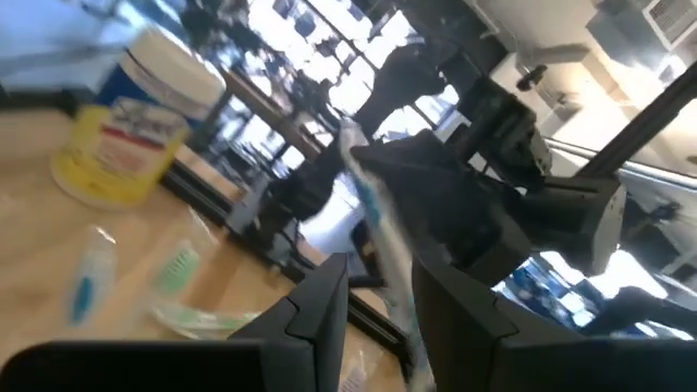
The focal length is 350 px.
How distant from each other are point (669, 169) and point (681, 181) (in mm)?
191

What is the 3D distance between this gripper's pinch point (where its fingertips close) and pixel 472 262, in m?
0.164

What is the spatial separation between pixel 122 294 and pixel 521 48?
4796 mm

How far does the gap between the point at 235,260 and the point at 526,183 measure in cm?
42.7

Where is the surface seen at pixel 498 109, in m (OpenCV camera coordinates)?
(0.107, -0.065, 0.255)

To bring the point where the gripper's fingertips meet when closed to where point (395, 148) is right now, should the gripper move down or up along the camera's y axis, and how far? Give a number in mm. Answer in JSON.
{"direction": "up", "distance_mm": 57}

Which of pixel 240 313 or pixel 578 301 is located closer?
pixel 240 313

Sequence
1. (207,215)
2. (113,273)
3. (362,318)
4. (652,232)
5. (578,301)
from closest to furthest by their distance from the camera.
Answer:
(113,273), (207,215), (362,318), (578,301), (652,232)

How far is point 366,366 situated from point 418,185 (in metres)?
0.431

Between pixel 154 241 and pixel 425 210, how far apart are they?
367 mm

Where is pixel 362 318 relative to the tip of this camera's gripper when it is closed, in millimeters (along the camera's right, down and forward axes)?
(11, 206, 555)

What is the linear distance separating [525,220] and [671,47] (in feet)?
10.803

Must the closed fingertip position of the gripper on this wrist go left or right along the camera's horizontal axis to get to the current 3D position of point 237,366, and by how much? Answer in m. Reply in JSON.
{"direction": "left", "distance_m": 0.021}

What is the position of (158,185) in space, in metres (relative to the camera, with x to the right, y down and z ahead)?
(-0.307, -0.022, 0.560)

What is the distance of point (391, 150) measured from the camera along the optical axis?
10.24 inches

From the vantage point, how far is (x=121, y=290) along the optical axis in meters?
0.365

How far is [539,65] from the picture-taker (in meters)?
4.033

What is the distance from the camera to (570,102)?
4226 mm

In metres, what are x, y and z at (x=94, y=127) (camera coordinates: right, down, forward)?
(-0.286, -0.079, 0.389)

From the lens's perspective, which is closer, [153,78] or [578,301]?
[153,78]

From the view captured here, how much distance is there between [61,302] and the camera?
1.021 ft

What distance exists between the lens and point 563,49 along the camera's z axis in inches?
145.56

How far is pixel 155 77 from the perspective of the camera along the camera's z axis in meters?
0.375

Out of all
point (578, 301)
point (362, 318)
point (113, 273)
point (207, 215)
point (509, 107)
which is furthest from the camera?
point (578, 301)

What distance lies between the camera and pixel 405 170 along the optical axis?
0.822 ft

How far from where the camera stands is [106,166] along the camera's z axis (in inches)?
15.78
